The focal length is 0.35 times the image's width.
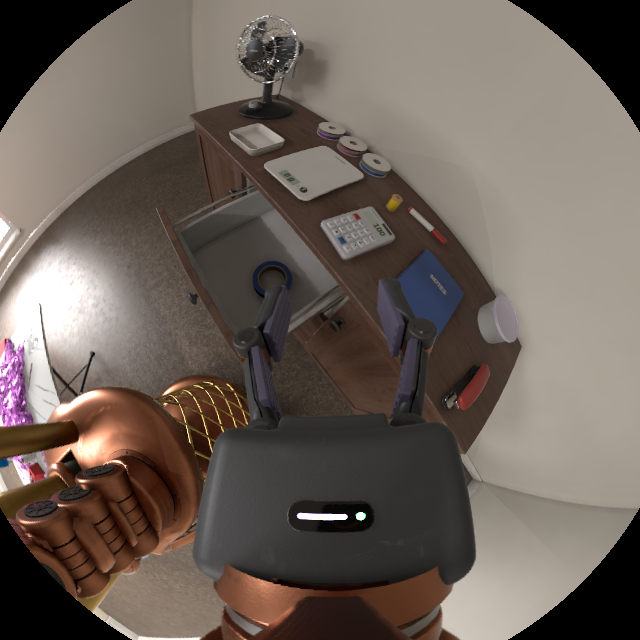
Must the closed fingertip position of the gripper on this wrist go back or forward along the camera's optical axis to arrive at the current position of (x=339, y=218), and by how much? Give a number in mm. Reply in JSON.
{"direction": "forward", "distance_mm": 309}

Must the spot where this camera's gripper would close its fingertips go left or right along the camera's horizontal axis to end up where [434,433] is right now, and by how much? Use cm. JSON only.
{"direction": "right", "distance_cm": 2.1}

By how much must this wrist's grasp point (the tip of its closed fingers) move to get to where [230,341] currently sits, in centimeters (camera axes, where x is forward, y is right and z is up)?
(23.5, -16.6, -4.5)

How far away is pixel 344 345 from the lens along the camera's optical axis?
66.5 cm

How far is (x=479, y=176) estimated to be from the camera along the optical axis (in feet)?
1.245

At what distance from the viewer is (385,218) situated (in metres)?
0.497

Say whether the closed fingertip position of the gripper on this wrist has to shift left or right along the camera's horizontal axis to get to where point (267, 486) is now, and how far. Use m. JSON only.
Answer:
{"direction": "left", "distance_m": 0.021}

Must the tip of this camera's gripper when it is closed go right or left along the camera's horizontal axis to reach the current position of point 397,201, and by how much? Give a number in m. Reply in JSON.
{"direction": "right", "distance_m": 0.180}

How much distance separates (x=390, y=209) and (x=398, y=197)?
0.130 ft

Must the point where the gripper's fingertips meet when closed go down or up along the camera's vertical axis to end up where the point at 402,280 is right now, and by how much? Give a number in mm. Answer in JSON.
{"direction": "up", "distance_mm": 75}

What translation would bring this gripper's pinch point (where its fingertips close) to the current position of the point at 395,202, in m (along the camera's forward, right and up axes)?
(0.340, 0.177, 0.281)

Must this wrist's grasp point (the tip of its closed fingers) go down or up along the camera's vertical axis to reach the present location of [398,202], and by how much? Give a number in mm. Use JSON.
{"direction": "up", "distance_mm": 280}

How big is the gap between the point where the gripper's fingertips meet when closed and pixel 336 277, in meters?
0.304

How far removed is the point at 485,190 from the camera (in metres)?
0.391

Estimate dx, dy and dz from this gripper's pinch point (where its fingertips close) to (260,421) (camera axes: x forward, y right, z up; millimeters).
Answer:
(-67, -29, -42)

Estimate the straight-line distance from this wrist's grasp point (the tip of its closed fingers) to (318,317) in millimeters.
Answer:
545

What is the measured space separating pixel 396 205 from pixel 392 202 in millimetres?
13

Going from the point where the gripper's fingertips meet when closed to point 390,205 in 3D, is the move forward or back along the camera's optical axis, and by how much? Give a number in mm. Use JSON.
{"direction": "forward", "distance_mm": 357}

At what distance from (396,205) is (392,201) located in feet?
0.048

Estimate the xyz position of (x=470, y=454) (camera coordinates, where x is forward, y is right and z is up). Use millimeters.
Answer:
(1088, 1028, -918)
